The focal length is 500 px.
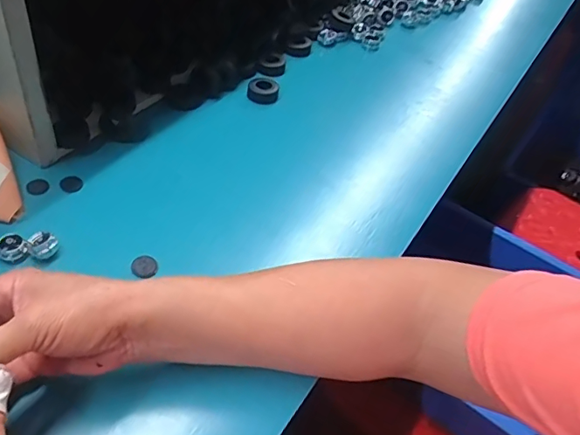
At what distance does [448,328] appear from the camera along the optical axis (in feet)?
1.097

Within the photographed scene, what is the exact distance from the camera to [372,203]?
0.511m

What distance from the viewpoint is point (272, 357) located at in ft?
1.098

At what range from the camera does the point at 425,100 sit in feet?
2.242

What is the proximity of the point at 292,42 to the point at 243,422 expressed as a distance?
55.1 centimetres

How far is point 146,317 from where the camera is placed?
29.8cm

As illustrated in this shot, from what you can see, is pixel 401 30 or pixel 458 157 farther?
pixel 401 30

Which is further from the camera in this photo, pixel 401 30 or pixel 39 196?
pixel 401 30

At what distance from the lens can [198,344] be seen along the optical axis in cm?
31.7

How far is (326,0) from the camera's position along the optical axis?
865mm

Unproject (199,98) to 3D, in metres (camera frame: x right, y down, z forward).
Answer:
(-0.111, -0.145, 0.598)

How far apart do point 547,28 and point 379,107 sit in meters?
0.547

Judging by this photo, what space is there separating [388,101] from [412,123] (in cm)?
4.5

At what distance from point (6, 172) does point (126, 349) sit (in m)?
0.247

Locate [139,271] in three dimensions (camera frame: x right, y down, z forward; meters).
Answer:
(-0.127, 0.046, 0.406)

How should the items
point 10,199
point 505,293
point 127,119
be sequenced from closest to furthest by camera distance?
point 505,293
point 10,199
point 127,119

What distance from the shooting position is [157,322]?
302mm

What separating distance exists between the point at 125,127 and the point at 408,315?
0.355 metres

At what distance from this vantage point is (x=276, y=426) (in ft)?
1.110

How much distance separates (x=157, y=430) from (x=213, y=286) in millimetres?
102

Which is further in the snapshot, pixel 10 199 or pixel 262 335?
pixel 10 199

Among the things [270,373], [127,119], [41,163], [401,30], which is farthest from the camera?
[401,30]

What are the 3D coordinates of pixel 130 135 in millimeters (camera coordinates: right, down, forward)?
(-175, -90, 528)
